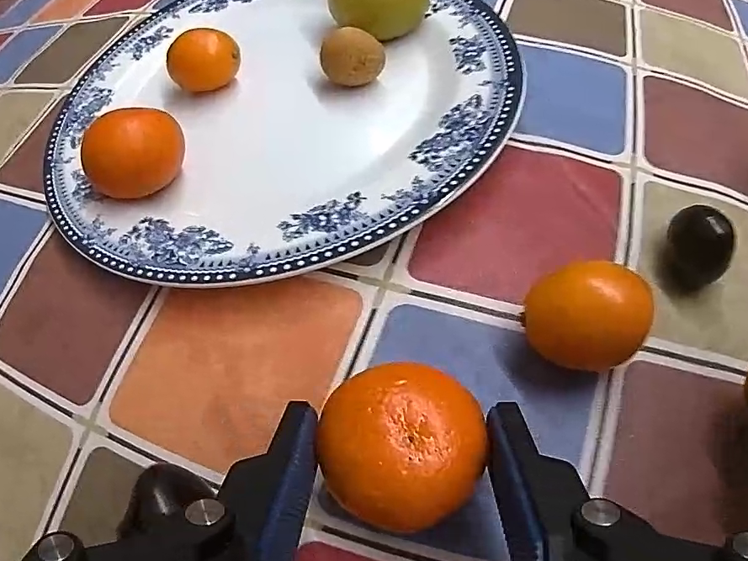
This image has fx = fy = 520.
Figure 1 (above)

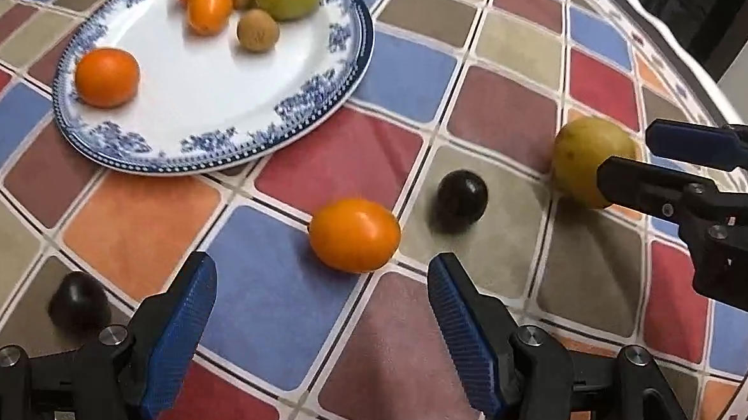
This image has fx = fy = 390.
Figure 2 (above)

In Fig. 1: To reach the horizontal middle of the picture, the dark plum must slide left.
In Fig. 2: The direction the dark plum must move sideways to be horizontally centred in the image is right.
